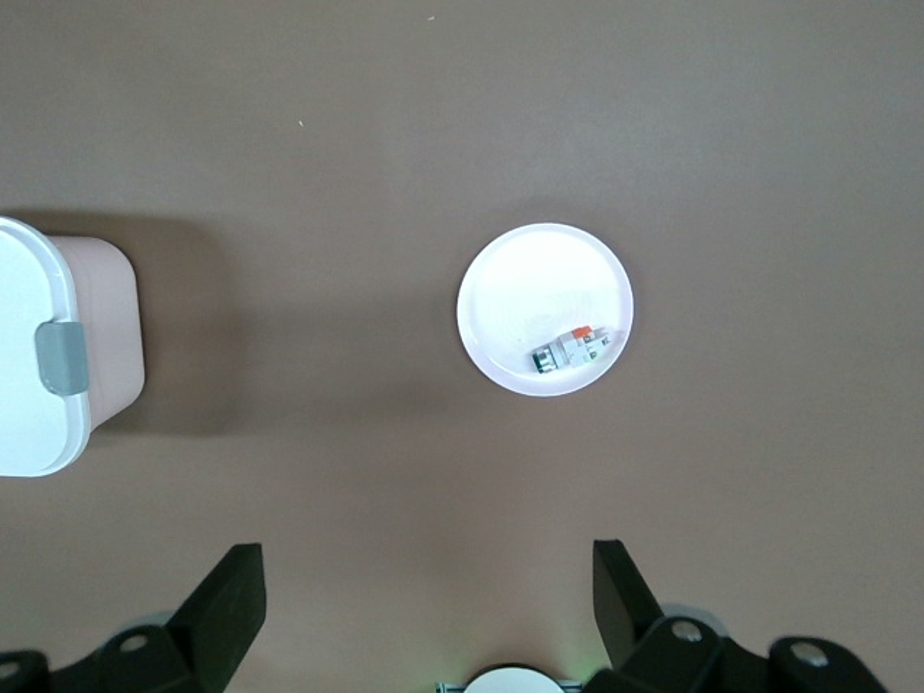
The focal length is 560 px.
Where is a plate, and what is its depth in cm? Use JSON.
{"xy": [546, 280], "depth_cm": 59.6}
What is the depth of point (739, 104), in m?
0.552
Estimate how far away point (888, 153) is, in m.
0.555
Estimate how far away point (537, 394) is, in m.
0.615
